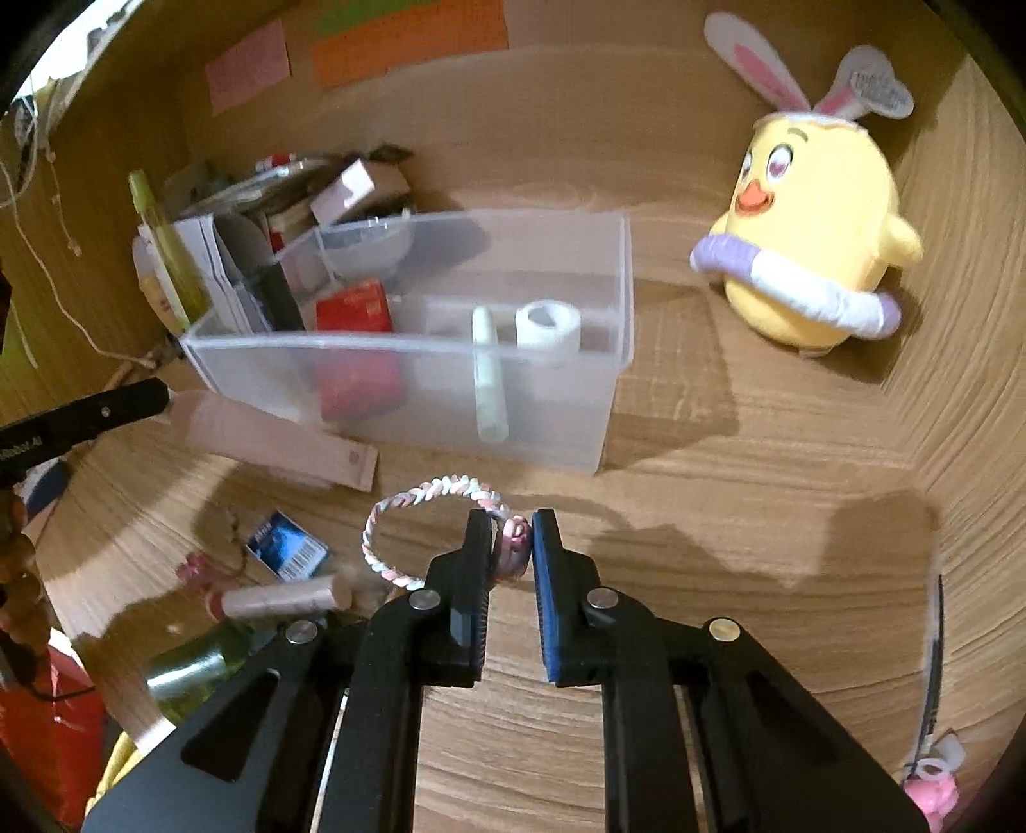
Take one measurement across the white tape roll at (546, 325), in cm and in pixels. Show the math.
Physical size ~ 3.9 cm
Edges: (515, 324), (580, 327)
Size in the image = sqrt((580 - 515)**2 + (327 - 324)**2) = 65 px
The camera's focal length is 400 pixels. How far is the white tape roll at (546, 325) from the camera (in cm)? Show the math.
Depth = focal length * physical size / size in the image = 400 * 3.9 / 65 = 24.0 cm
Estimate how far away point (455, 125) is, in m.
0.292
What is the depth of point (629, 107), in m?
0.244
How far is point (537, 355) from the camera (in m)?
0.138
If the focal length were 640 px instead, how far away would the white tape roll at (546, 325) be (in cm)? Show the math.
Depth = focal length * physical size / size in the image = 640 * 3.9 / 65 = 38.4 cm
